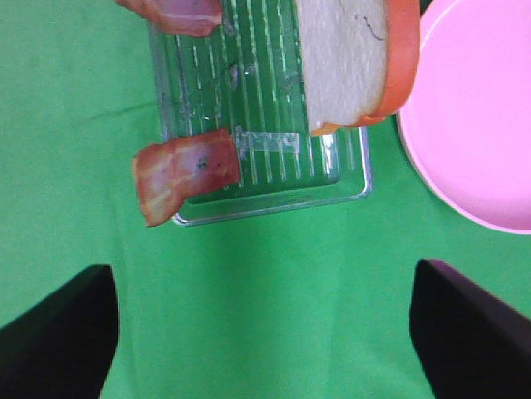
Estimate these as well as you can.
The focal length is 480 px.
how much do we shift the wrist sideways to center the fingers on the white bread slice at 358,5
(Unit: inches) Right by 2.1 in.
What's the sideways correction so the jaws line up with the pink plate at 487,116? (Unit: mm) Right by 179 mm.
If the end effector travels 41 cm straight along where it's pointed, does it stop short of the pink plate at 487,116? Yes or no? No.
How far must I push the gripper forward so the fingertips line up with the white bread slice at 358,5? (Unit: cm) ~16.6 cm.
